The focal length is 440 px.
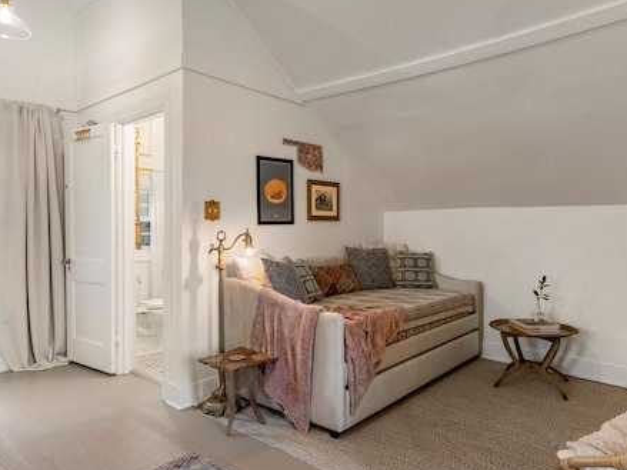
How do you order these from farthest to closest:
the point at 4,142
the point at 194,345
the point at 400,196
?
the point at 400,196
the point at 4,142
the point at 194,345

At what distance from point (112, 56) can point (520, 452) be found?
4250 mm

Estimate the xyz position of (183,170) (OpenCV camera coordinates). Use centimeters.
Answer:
(-91, -46, 315)

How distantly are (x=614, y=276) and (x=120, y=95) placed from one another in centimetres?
439

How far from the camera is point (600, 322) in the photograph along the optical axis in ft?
11.7

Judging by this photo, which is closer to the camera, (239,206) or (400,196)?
(239,206)

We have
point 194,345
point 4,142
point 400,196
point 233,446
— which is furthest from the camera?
point 400,196

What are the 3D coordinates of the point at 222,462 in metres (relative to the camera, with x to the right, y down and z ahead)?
(-0.48, 1.22, 2.45)

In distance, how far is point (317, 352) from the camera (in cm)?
276

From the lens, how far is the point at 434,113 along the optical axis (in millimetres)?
3583

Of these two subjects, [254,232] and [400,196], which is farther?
[400,196]

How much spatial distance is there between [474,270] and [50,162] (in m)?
4.12

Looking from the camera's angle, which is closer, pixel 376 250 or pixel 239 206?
pixel 239 206

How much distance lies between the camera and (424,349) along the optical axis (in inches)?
133

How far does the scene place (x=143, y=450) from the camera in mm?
2597

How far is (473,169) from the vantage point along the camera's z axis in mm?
3898

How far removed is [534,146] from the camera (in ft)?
11.1

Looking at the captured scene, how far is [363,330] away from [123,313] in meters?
2.20

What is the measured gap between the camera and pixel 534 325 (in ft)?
11.3

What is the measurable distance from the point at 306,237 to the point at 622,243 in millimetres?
2689

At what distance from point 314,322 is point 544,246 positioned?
7.91ft

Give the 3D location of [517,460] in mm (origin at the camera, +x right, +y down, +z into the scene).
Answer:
(1108, 1215, 2355)

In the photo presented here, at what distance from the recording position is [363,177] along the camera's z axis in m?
4.75
